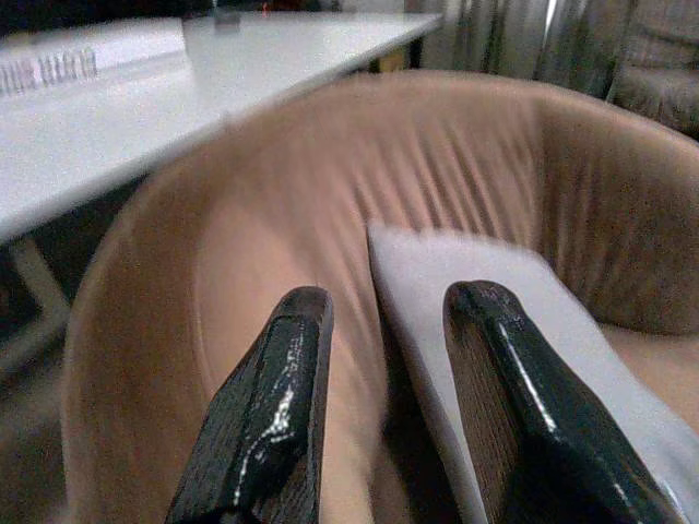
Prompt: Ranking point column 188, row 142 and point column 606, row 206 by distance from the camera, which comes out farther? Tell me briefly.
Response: My answer is point column 606, row 206.

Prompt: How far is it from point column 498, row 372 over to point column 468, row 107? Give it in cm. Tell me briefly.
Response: Around 59.4 centimeters.

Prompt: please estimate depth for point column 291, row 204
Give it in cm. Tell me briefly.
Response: It's about 44.0 centimeters away.

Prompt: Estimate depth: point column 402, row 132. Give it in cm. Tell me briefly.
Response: It's about 55.0 centimeters away.

